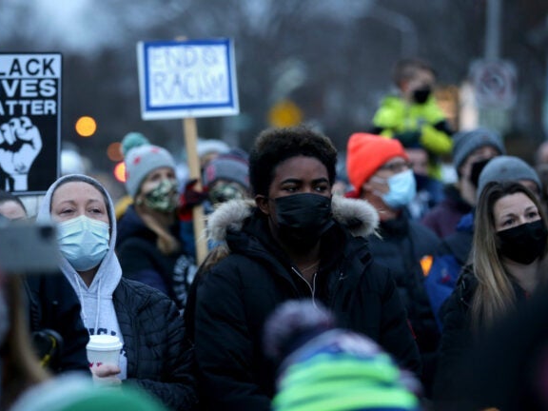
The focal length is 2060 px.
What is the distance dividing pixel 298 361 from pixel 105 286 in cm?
462

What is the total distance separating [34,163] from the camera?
12.4m

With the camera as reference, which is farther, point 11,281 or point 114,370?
point 114,370

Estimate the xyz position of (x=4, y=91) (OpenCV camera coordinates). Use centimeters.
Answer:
(-163, -69, 1245)

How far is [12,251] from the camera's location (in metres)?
4.16

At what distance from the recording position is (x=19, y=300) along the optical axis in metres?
4.54

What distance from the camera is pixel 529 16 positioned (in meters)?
62.9

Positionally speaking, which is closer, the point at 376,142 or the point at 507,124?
the point at 376,142

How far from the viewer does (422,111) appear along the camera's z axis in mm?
21493

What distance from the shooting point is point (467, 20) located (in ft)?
222

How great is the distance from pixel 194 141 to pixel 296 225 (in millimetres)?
5821

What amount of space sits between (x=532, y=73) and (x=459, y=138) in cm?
6097

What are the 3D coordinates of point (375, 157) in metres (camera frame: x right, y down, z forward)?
(0.69, -0.33, 13.96)

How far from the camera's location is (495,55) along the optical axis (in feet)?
180

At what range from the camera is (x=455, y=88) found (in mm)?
73350

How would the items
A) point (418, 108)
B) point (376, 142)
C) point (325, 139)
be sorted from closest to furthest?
point (325, 139) → point (376, 142) → point (418, 108)

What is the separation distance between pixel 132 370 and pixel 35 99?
4288 millimetres

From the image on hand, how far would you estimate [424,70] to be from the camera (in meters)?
21.8

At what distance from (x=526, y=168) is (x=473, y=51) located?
54.8 metres

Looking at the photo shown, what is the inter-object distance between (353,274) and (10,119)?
4.15 m

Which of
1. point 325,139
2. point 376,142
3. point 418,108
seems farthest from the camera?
point 418,108

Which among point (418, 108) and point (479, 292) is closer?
point (479, 292)

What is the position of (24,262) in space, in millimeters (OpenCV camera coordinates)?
(-503, 114, 4142)
